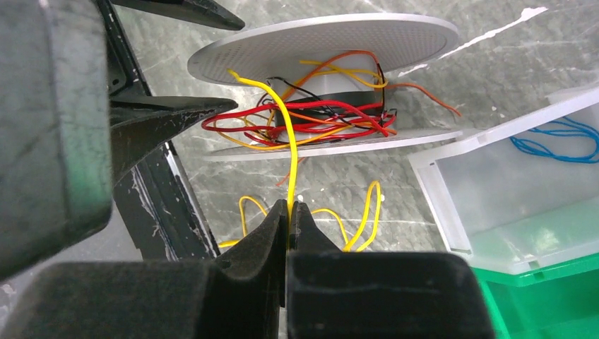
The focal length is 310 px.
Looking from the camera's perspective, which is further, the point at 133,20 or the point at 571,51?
the point at 133,20

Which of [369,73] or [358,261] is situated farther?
[369,73]

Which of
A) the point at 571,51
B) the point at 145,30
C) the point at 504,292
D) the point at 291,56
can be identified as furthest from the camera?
the point at 145,30

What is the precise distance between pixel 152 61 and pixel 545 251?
0.466 meters

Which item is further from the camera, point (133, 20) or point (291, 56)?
point (133, 20)

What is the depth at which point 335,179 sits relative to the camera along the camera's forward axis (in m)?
0.357

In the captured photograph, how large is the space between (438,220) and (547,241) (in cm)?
8.8

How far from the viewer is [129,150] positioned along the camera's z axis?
115 mm

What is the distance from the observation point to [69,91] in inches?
1.86

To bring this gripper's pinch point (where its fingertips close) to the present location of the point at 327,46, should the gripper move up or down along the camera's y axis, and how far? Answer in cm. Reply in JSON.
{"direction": "up", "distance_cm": 9.1}

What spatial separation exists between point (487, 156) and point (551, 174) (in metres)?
0.062

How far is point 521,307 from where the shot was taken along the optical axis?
32.8cm

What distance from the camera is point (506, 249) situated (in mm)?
276

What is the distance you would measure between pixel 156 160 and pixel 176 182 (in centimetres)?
4.0

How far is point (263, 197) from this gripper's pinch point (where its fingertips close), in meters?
0.238

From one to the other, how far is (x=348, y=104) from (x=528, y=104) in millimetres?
211

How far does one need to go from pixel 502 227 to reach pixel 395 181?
0.117 m

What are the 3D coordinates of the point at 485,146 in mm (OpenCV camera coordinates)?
(185, -22, 312)

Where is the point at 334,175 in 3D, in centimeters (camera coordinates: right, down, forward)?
(3.4, 0.9, 35.7)

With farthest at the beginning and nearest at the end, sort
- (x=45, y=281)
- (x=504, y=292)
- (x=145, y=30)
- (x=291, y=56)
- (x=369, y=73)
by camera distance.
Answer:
(x=145, y=30)
(x=504, y=292)
(x=369, y=73)
(x=291, y=56)
(x=45, y=281)

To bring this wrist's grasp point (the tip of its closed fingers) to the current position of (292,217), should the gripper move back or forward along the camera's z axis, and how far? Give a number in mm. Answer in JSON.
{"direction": "back", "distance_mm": 27}

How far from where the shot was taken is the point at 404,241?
1.143ft

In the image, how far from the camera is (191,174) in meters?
0.402

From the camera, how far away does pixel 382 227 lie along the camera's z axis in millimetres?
352

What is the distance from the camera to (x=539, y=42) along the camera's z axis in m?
0.290

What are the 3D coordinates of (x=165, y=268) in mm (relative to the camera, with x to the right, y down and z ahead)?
(-16, 11, 34)

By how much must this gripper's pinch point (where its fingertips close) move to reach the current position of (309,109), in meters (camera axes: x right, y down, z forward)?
(0.009, -0.059, 0.061)
